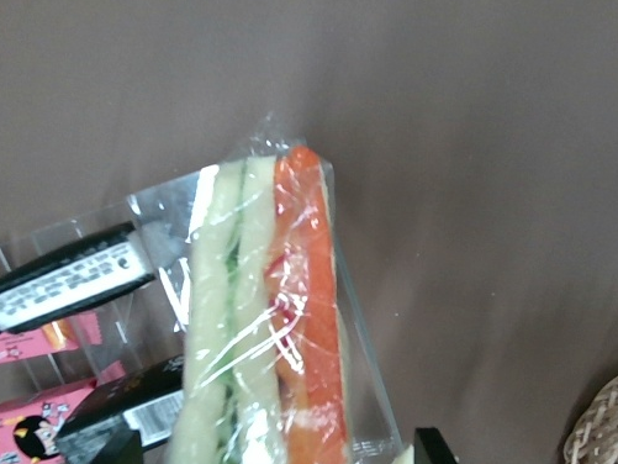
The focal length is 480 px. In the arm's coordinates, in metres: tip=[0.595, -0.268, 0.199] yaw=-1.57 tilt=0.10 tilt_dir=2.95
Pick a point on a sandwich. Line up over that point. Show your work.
Sandwich: at (264, 369)
Going straight down, the gripper lands at: (282, 434)
Error right in the image ≈ -0.003 m
Error up in the image ≈ 0.027 m
Image right, in the arm's axes = (cos(yaw), sin(yaw)) = (cos(-1.57), sin(-1.57)) = (0.001, -1.000)
Image up, in the arm's axes = (-sin(yaw), cos(yaw)) = (1.000, 0.001)
Move = error right * image right + error up * image up = -0.003 * (0.001, -1.000) + 0.027 * (1.000, 0.001) = (0.027, 0.003) m
New position = tip + move = (0.595, -0.268) + (0.027, 0.003) = (0.622, -0.265) m
Distance to move = sqrt(0.027^2 + 0.003^2) = 0.027 m
Already lined up (within 0.02 m)? 0.027 >= 0.02, so no
